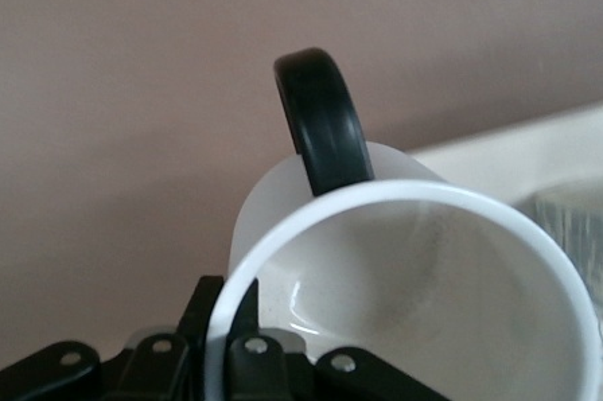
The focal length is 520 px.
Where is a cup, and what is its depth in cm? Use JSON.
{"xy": [395, 263], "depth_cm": 20.4}
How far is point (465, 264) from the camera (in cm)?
18.3
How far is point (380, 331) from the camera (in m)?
0.21
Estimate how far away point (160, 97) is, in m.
0.35
